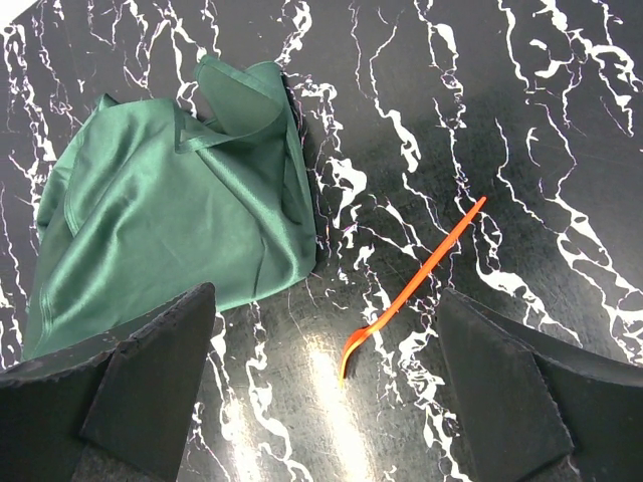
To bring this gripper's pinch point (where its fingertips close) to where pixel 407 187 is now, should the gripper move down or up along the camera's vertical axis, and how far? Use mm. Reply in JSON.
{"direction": "up", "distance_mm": 64}

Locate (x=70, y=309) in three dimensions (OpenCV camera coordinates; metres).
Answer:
(-0.264, 0.067, 0.403)

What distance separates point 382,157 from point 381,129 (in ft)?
0.07

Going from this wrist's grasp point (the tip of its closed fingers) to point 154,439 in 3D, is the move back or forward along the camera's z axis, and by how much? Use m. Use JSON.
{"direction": "back", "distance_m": 0.050}

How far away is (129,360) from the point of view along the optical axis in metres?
0.09

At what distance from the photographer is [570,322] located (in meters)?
0.26

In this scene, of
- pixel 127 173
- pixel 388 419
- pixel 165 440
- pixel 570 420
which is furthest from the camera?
pixel 127 173

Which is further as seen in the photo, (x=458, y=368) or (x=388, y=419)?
(x=388, y=419)

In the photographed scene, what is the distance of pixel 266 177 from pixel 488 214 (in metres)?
0.16

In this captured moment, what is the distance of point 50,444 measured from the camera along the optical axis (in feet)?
0.21

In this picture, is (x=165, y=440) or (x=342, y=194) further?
(x=342, y=194)

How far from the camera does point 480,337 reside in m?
0.10

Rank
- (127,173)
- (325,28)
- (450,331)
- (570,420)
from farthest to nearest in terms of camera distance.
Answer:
(127,173)
(325,28)
(450,331)
(570,420)

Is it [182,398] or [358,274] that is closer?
[182,398]

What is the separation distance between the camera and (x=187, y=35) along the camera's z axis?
0.38 meters

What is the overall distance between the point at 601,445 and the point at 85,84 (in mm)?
518

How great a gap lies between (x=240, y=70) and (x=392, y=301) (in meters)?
0.25

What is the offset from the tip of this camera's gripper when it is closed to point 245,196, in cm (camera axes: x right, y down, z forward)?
(-5.4, -5.4, 12.8)

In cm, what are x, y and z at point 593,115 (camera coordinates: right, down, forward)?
(18.0, -8.7, 26.2)

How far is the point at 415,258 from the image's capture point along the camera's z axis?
299mm

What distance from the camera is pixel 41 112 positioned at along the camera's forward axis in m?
0.45

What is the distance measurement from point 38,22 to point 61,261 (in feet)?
0.97

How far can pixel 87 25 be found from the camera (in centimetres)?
42.7

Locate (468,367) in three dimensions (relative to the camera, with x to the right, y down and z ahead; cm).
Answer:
(4.2, 3.6, 11.4)

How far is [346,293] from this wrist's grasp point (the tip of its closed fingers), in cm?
17.0

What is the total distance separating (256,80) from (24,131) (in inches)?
12.48

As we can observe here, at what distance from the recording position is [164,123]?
38.1 centimetres
